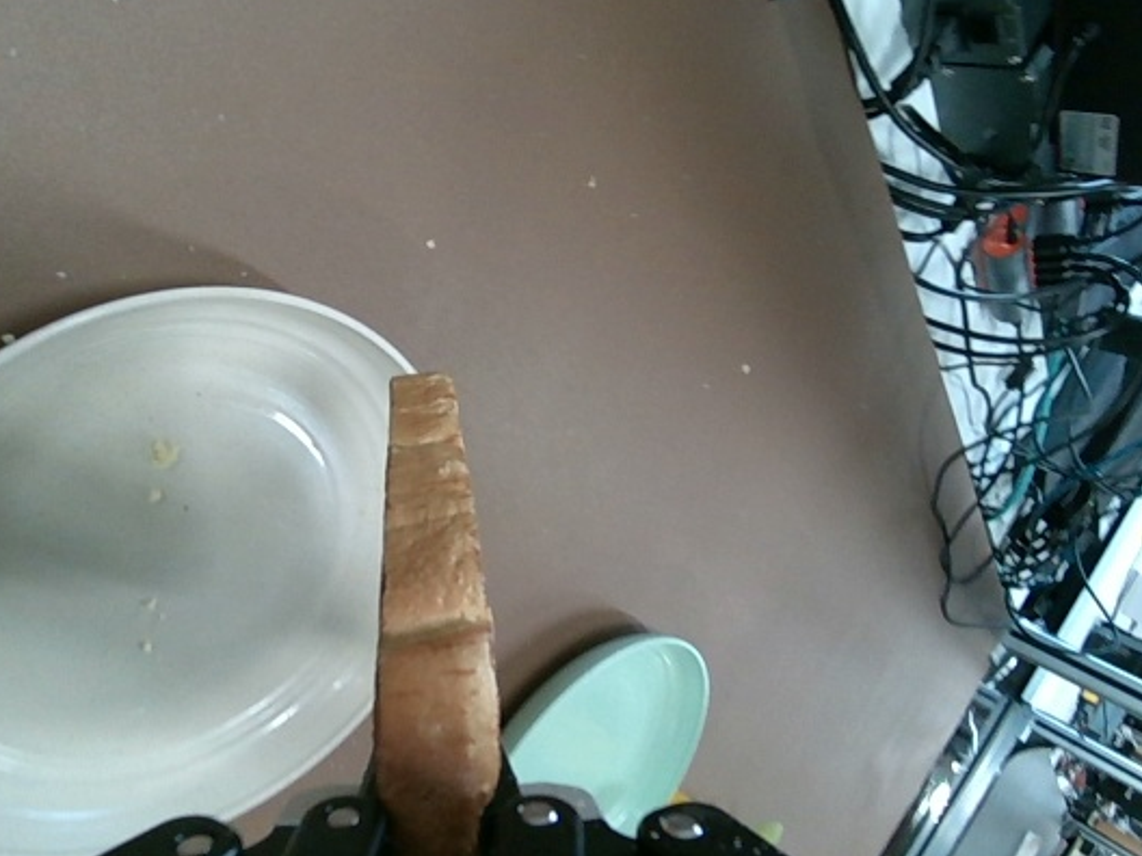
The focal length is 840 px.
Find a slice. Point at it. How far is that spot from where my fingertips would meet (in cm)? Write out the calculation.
Where the fingertips would meet: at (443, 752), depth: about 16.4 cm
Slice: at (437, 690), depth: about 11.4 cm
Forward = object depth - fingertip depth = 11.4 - 16.4 = -5.0 cm
Right of the fingertips: about 0.2 cm
Down from the fingertips: about -2.7 cm
Straight-line distance = sqrt(forward^2 + right^2 + down^2) = sqrt((-5.0)^2 + 0.2^2 + (-2.7)^2) = 5.7 cm
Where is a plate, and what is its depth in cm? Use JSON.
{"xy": [91, 614], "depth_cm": 26.0}
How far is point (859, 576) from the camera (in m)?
0.716
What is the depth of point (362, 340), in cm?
27.5
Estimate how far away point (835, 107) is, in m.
0.436
